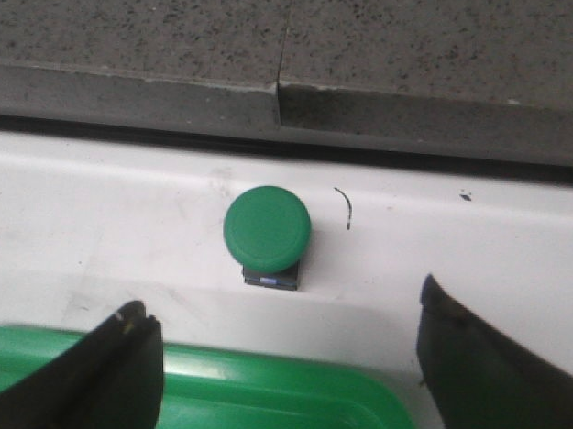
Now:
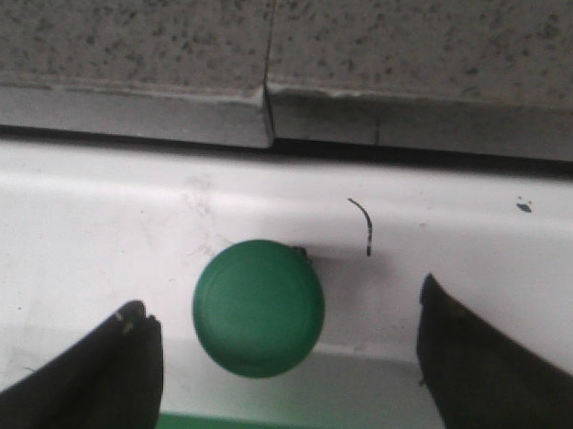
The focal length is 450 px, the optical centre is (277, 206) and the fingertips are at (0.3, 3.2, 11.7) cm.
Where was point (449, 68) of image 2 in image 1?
[390, 74]
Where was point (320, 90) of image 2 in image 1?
[311, 85]
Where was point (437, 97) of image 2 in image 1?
[383, 91]
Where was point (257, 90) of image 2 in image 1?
[272, 84]
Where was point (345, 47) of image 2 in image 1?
[327, 60]
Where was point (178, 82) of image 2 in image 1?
[224, 78]
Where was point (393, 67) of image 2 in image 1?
[356, 73]
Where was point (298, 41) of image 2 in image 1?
[299, 56]
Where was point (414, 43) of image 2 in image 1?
[370, 59]
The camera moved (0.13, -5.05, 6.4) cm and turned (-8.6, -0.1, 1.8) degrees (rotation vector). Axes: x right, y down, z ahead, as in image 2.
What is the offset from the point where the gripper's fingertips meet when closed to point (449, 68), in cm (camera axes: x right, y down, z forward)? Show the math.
In image 1: (390, 74)
Lens distortion: small
Corrected for the turn = (390, 74) rotated by (8.6, 0.1, -1.8) degrees = (392, -7)
Disparity in y = -7 - 68 = -75 px
Pixels from centre = -7 - 206 = -213 px
Depth = (focal length * move down - pixels from centre * move ahead) / disparity = (450 * (-5.05) - (-213) * 6.4) / (-75) = (-2272.5 - (-1363.2)) / (-75) = -909.3 / (-75) = 12.1 cm
Right of the camera = (x - centre x) * depth / focal length = (449 - 277) * 12.1 / 450 = 4.6 cm
Down from the camera = (y - centre y) * depth / focal length = (68 - 206) * 12.1 / 450 = -3.7 cm
From the fingertips = (right, down, depth) - fingertips = (4.6, -3.7, 12.1) - (0.3, 3.2, 11.7) = (4.3, -6.9, 0.4) cm
Between the fingers? no
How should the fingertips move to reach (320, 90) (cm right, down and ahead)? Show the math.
In image 1: (311, 85)
Lens distortion: small
Corrected for the turn = (311, 85) rotated by (8.6, 0.1, -1.8) degrees = (309, 8)
Disparity in y = 8 - 90 = -82 px
Pixels from centre = 8 - 206 = -198 px
Depth = (focal length * move down - pixels from centre * move ahead) / disparity = (450 * (-5.05) - (-198) * 6.4) / (-82) = (-2272.5 - (-1267.2)) / (-82) = -1005.3 / (-82) = 12.3 cm
Right of the camera = (x - centre x) * depth / focal length = (320 - 277) * 12.3 / 450 = 1.2 cm
Down from the camera = (y - centre y) * depth / focal length = (90 - 206) * 12.3 / 450 = -3.2 cm
From the fingertips = (right, down, depth) - fingertips = (1.2, -3.2, 12.3) - (0.3, 3.2, 11.7) = (0.9, -6.4, 0.6) cm
Between the fingers? no
